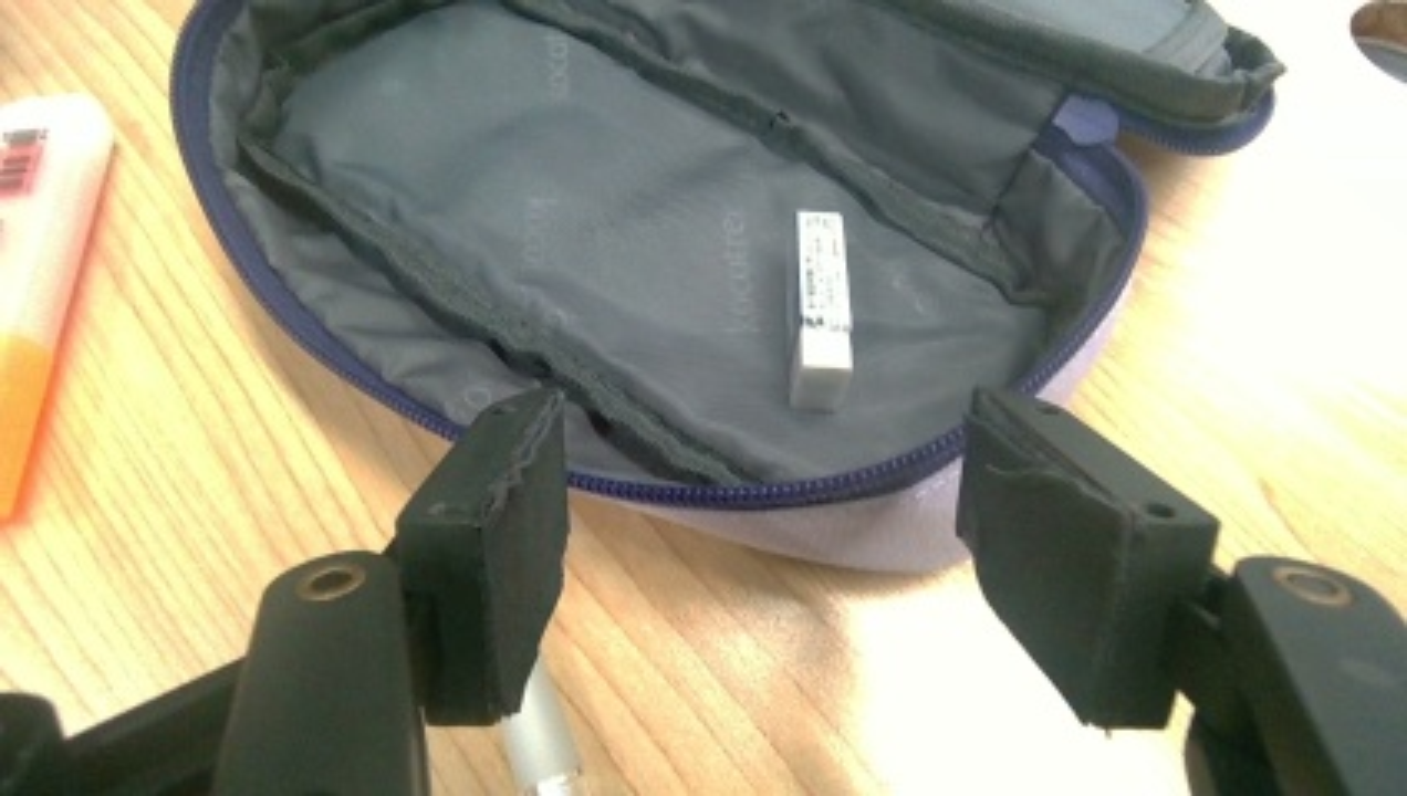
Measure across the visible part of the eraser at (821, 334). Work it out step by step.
Real span ≈ 4.5 cm
Endpoints: (821, 213), (821, 409)
Apparent span = 409 − 213 = 196 px
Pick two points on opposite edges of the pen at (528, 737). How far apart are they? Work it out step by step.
Real span ≈ 1.2 cm
Endpoints: (504, 746), (567, 725)
Apparent span = √((567 − 504)² + (746 − 725)²) = 66 px
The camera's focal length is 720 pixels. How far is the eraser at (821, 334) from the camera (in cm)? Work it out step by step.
Distance from the camera = focal length × real span / apparent span = 720 × 4.5 / 196 = 16.5 cm
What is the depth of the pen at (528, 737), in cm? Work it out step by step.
Distance from the camera = focal length × real span / apparent span = 720 × 1.2 / 66 = 13.1 cm
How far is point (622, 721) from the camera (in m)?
0.139
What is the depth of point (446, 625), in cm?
6.8
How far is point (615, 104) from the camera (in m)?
0.203
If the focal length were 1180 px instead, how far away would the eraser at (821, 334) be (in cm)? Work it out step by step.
Distance from the camera = focal length × real span / apparent span = 1180 × 4.5 / 196 = 27.1 cm
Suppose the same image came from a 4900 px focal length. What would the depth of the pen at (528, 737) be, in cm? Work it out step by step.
Distance from the camera = focal length × real span / apparent span = 4900 × 1.2 / 66 = 89.1 cm
